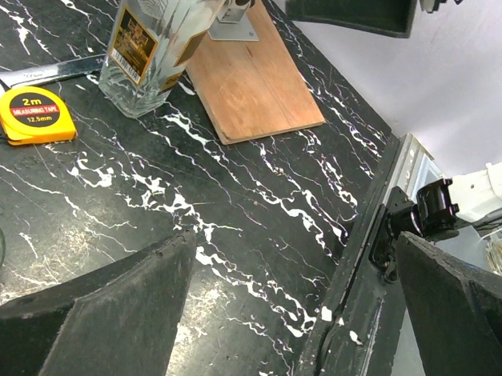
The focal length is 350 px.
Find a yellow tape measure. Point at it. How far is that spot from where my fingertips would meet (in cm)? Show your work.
Where the fingertips would meet: at (294, 236), depth ≈ 14.9 cm
Yellow tape measure: at (35, 119), depth ≈ 33.6 cm
Ahead = object depth − fingertip depth = 33.6 − 14.9 = 18.7 cm
Right of the fingertips ≈ -25.7 cm
Down from the fingertips ≈ -9.2 cm
Straight-line distance = √(ahead² + right² + down²) = √(18.7² + (-25.7)² + (-9.2)²) = 33.1 cm
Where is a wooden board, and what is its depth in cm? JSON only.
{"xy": [259, 104], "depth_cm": 54.4}
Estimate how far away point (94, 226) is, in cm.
35.1
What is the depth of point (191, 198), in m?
0.429
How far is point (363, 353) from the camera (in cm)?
50.3
